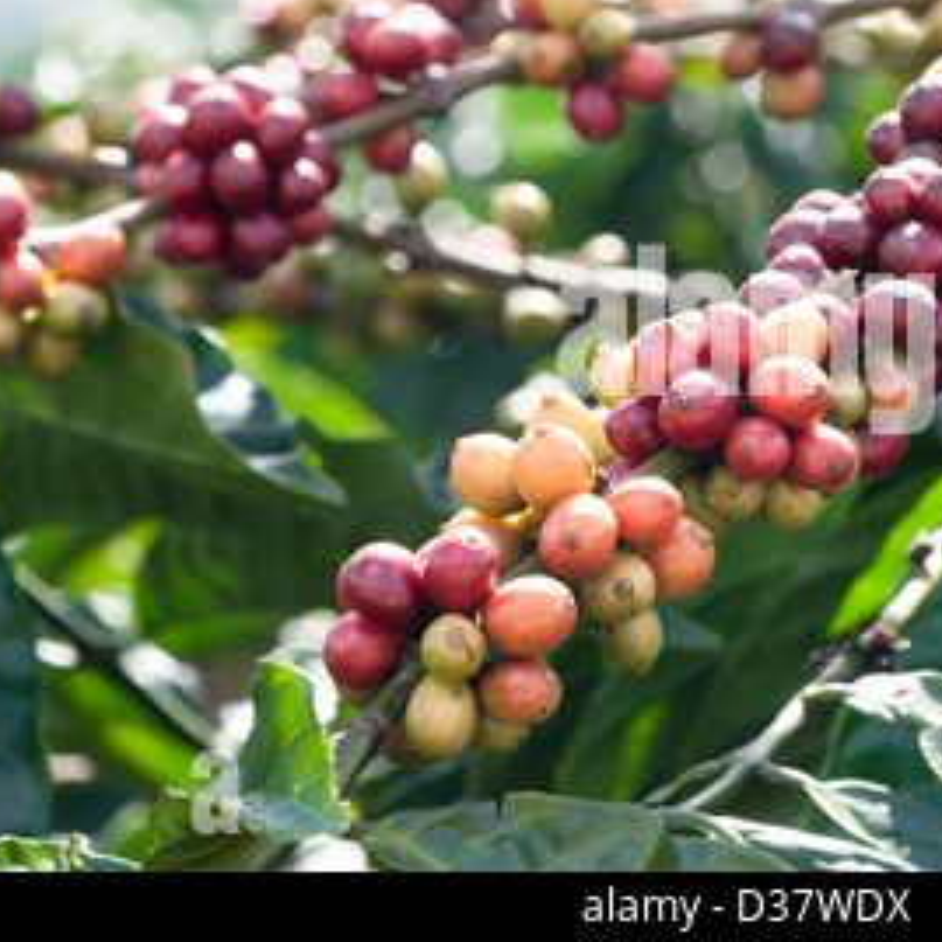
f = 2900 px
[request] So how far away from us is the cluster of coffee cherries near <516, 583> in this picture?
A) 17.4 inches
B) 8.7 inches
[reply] A) 17.4 inches
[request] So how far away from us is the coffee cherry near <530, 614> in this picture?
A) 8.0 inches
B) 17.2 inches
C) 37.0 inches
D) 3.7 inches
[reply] B) 17.2 inches
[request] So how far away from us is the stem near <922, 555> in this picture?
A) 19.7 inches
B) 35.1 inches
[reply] A) 19.7 inches
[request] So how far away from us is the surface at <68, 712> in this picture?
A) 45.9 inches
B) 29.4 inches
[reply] B) 29.4 inches
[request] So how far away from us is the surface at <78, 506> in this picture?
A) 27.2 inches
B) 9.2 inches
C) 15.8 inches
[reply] A) 27.2 inches
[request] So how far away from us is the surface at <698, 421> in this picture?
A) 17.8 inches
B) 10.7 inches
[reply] A) 17.8 inches
